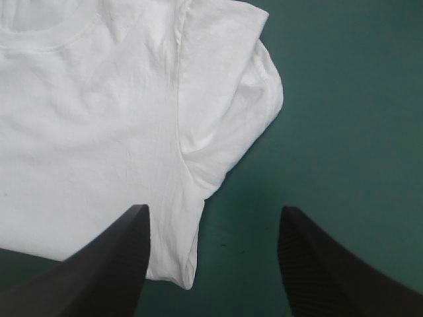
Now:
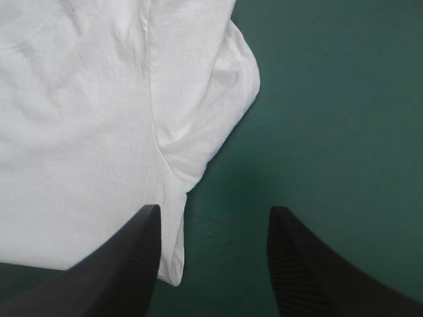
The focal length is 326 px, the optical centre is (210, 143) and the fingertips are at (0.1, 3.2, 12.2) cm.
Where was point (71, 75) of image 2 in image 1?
[104, 80]
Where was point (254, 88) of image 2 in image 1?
[277, 105]
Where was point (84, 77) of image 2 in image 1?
[116, 83]
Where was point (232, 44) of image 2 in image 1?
[259, 62]
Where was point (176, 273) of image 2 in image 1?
[188, 277]
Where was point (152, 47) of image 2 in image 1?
[183, 60]
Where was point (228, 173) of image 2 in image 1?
[246, 184]
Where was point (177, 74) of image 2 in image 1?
[204, 87]
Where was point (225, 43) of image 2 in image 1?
[252, 61]
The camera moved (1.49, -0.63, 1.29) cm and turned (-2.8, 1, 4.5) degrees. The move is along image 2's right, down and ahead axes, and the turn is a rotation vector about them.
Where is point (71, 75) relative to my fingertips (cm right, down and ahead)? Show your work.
Same point in image 1: (104, 80)
Lens distortion: small
Without the rotation = (104, 80) rotated by (2.8, -1, -4.5) degrees = (91, 72)
Disparity in x = 91 − 71 = 20 px
Pixels from centre = 91 − 210 = -119 px
Depth = (focal length × move right − pixels from centre × move ahead) ÷ disparity = (326 × 1.49 − (-119) × 1.29) ÷ 20 = (485.74 − (-153.51)) ÷ 20 = 639.25 ÷ 20 = 32.0 cm
Right of the camera ≈ -13.5 cm
Down from the camera ≈ -6.6 cm
Offset = (right, down, depth) − fingertips = (-13.5, -6.6, 32.0) − (0.1, 3.2, 12.2) = (-13.6, -9.8, 19.8) cm
Would the fingertips close on that exact spot? no
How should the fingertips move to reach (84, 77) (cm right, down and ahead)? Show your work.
Same point in image 1: (116, 83)
Lens distortion: small
Without the rotation = (116, 83) rotated by (2.8, -1, -4.5) degrees = (104, 74)
Disparity in x = 104 − 84 = 20 px
Pixels from centre = 104 − 210 = -106 px
Depth = (focal length × move right − pixels from centre × move ahead) ÷ disparity = (326 × 1.49 − (-106) × 1.29) ÷ 20 = (485.74 − (-136.74)) ÷ 20 = 622.48 ÷ 20 = 31.1 cm
Right of the camera = (x − centre x) × depth ÷ focal length = (84 − 210) × 31.1 ÷ 326 = -12.0 cm
Down from the camera = (y − centre y) × depth ÷ focal length = (77 − 143) × 31.1 ÷ 326 = -6.3 cm
Offset = (right, down, depth) − fingertips = (-12.0, -6.3, 31.1) − (0.1, 3.2, 12.2) = (-12.1, -9.5, 18.9) cm
Would the fingertips close on that exact spot? no
